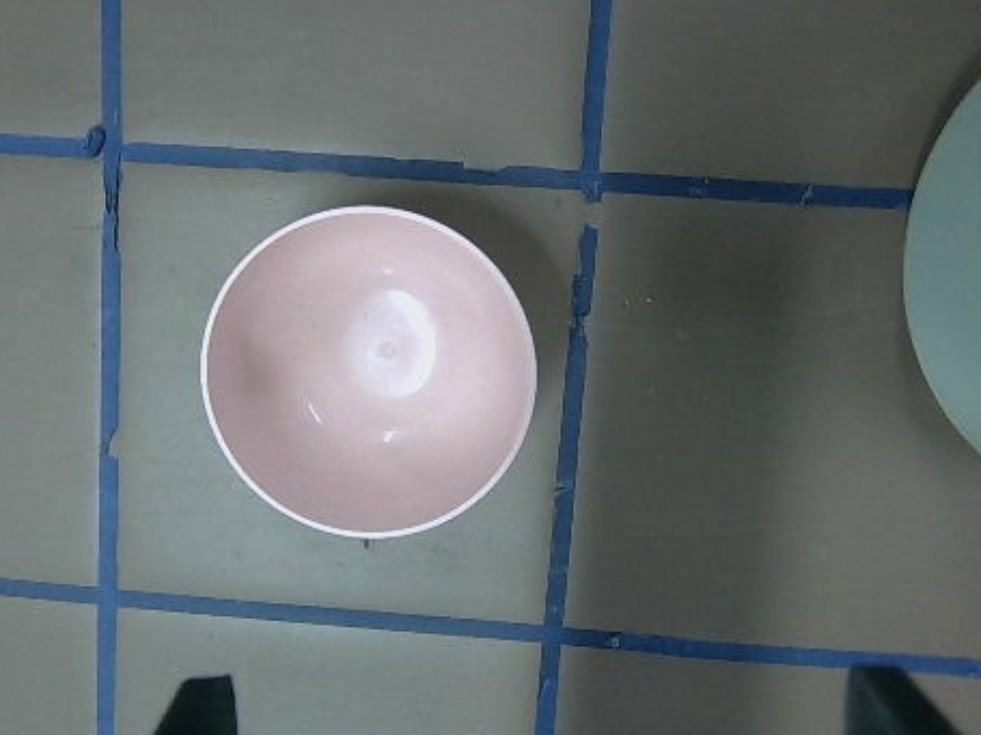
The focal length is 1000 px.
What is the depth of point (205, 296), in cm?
50.9
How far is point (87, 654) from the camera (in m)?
0.546
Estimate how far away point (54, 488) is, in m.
0.531
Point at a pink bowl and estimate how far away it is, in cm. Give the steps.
Position in the image: (371, 361)
Edge pixels: (201, 372), (535, 372)
Apparent size = 535 − 201 = 334 px
True size ≈ 15.4 cm
Depth = focal length × true size / apparent size = 1000 × 15.4 / 334 = 46.1 cm
